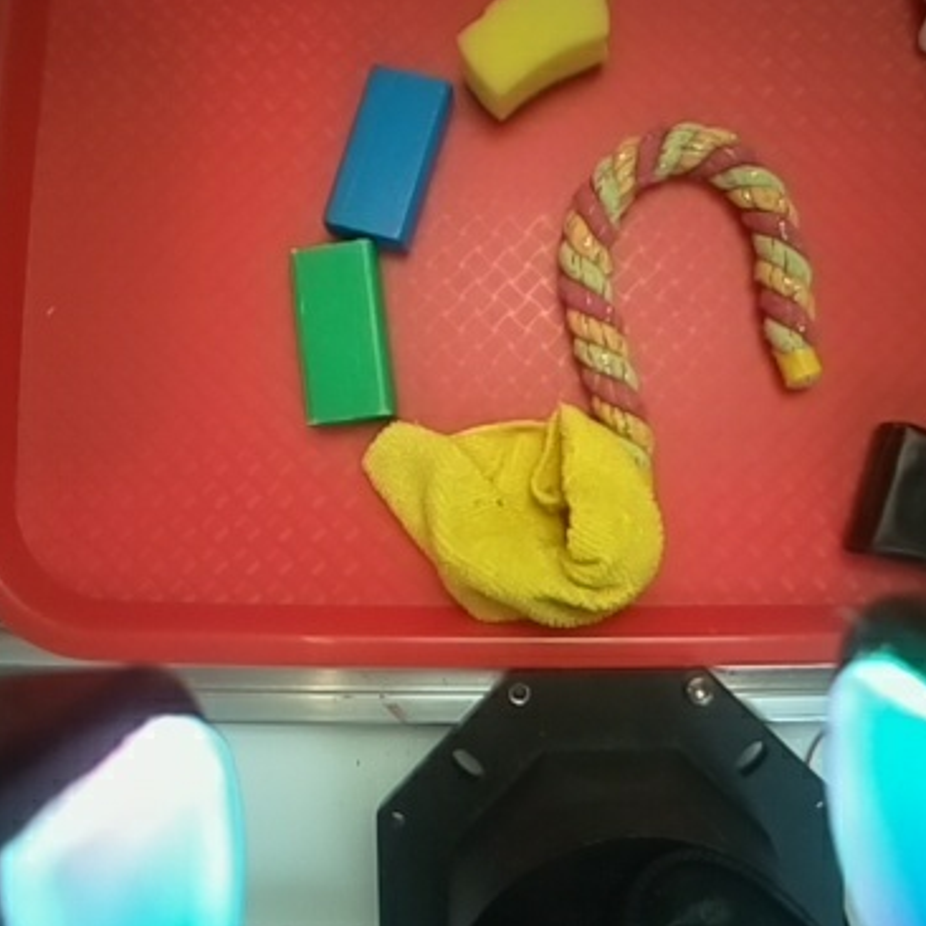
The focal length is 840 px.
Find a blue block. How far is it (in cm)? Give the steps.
Position in the image: (390, 158)
Edges: (364, 235), (417, 74)
Size in pixels = √((417 − 364)² + (235 − 74)²) = 169 px
Real size ≈ 6.0 cm
Distance from the camera = focal length × real size ÷ size in pixels = 840 × 6.0 ÷ 169 = 29.8 cm
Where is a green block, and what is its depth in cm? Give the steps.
Position in the image: (345, 335)
Edges: (332, 245), (351, 423)
Size in pixels = √((351 − 332)² + (423 − 245)²) = 179 px
Real size ≈ 5.9 cm
Distance from the camera = focal length × real size ÷ size in pixels = 840 × 5.9 ÷ 179 = 27.7 cm
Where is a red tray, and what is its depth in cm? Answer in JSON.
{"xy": [153, 542], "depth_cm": 27.8}
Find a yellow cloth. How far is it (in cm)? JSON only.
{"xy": [522, 512], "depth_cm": 26.9}
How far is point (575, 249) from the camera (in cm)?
27.8
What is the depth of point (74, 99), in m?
0.290
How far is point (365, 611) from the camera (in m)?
0.275
